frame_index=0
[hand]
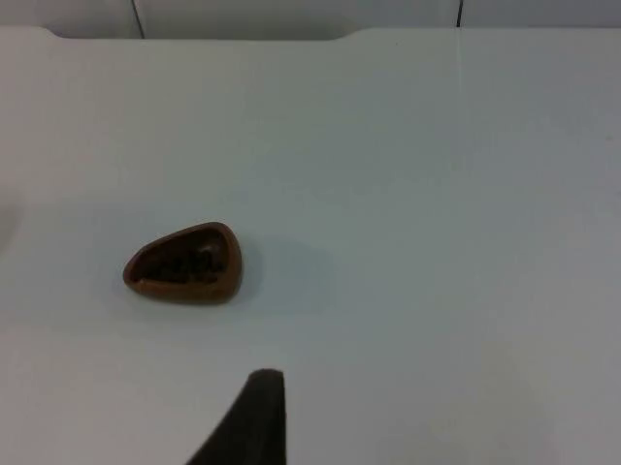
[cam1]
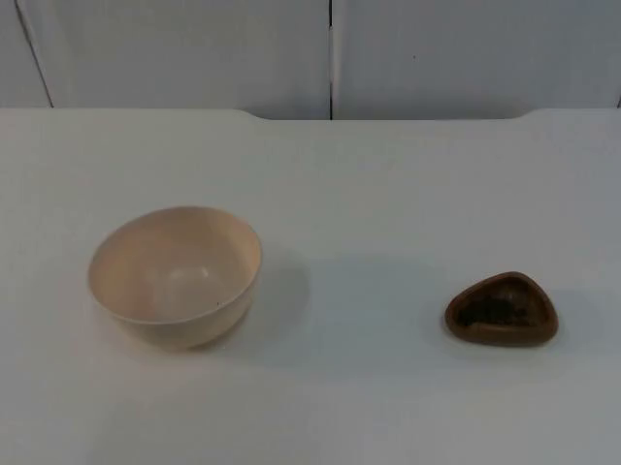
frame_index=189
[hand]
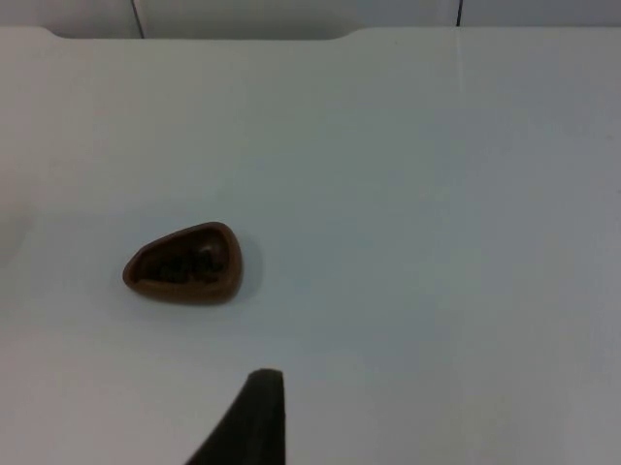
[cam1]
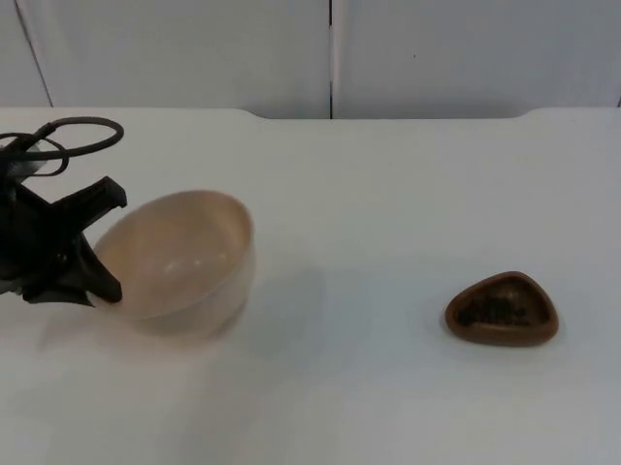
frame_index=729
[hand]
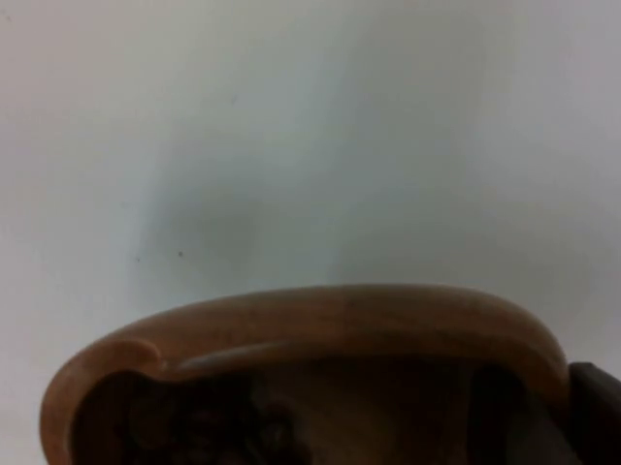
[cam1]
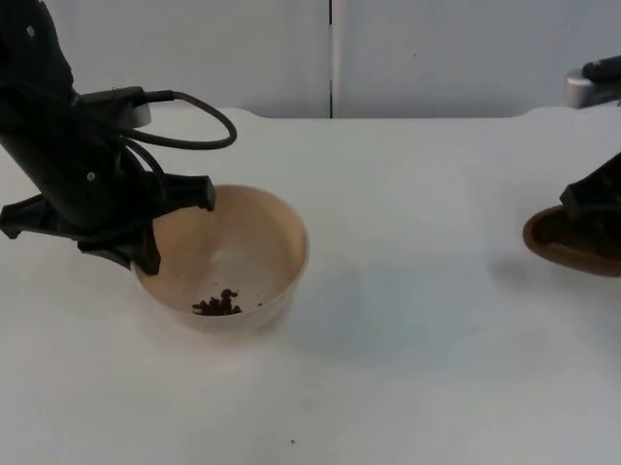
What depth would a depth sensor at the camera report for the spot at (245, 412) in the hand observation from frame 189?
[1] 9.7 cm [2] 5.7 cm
1
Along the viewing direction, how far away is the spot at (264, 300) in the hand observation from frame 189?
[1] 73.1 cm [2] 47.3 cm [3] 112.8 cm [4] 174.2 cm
2
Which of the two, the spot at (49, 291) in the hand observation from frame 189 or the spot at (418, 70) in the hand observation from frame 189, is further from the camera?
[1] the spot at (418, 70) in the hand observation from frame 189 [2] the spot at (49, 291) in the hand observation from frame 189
1
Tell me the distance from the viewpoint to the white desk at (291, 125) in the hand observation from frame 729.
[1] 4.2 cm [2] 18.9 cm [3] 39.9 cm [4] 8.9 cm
2
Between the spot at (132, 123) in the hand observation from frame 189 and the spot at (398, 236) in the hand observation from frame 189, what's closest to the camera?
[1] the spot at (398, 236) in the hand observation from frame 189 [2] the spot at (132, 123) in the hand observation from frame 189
1
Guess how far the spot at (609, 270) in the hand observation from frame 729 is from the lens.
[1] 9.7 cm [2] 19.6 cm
2
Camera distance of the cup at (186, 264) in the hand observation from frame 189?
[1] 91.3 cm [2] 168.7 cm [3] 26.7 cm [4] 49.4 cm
4
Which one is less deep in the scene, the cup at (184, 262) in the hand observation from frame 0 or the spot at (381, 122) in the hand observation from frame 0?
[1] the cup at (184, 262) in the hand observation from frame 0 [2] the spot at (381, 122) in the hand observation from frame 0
1
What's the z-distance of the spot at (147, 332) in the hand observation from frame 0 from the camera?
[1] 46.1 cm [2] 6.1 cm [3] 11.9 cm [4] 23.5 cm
1
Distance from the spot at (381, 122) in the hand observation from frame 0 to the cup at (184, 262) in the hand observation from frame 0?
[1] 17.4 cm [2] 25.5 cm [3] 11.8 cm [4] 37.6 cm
2
